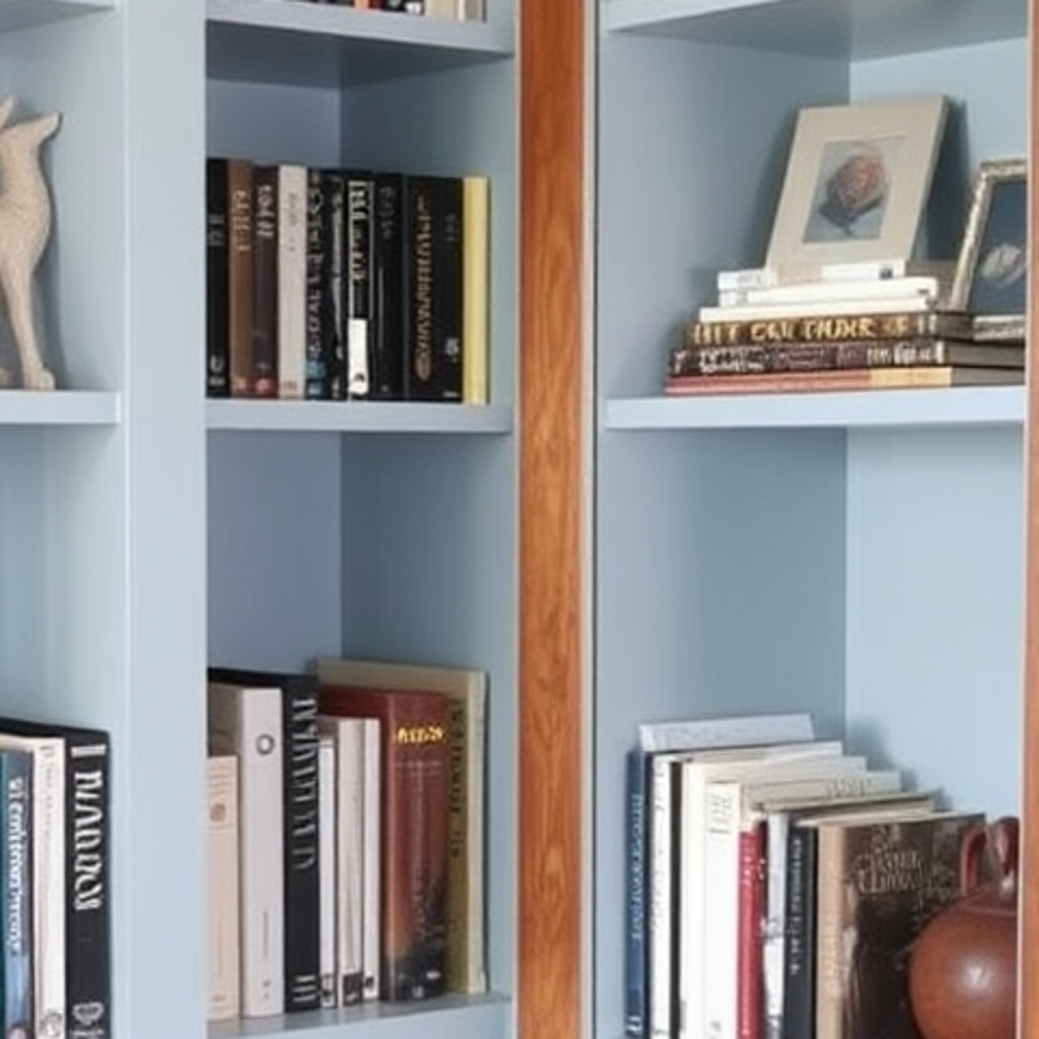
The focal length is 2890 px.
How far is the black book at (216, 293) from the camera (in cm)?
256.6
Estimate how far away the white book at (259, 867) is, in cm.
261.9
